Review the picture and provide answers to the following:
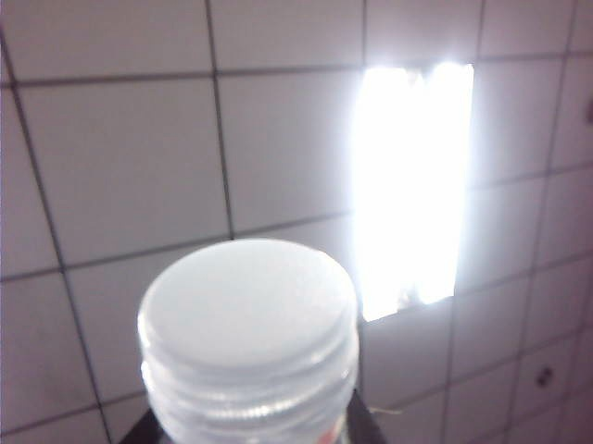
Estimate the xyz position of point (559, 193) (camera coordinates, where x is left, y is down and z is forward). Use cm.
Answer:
(-140.6, -14.7, 231.7)

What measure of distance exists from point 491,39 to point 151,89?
1.46 metres

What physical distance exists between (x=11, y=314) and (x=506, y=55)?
2.23 meters

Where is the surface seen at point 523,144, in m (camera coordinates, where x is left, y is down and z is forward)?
(-1.102, -0.379, 2.112)

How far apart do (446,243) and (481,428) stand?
4.462 feet

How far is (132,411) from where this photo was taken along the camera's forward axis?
66.12 inches

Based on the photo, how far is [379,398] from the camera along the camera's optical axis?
7.270ft

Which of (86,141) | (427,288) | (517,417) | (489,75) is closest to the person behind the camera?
(86,141)

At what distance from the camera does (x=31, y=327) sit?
4.742ft

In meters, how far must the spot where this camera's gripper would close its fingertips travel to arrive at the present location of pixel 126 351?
1.70

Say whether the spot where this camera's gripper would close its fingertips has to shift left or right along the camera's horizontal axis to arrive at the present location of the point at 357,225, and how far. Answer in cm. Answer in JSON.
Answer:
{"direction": "right", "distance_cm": 25.3}

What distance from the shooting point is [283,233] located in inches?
68.08

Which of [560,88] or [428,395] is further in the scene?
[428,395]

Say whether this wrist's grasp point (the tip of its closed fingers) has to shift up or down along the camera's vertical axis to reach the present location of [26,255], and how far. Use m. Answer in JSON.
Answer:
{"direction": "down", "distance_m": 0.077}

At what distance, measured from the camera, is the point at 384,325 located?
2.09 m

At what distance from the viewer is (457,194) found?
203.9 centimetres

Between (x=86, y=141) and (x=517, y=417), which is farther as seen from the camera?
(x=517, y=417)

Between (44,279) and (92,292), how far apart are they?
15.5cm

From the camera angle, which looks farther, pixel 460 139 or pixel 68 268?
pixel 460 139

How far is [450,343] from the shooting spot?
2318 millimetres

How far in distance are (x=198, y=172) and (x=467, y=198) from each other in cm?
130.8

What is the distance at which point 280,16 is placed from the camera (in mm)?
1468

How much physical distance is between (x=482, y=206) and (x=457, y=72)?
0.68 m

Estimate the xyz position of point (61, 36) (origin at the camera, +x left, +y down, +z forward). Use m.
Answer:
(0.705, -0.541, 1.239)

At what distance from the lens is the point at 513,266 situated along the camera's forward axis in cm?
233.8

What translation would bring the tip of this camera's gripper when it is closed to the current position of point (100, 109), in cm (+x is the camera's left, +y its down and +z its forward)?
(62.6, -38.8, 123.9)

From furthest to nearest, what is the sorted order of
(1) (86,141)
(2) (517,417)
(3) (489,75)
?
(2) (517,417), (3) (489,75), (1) (86,141)
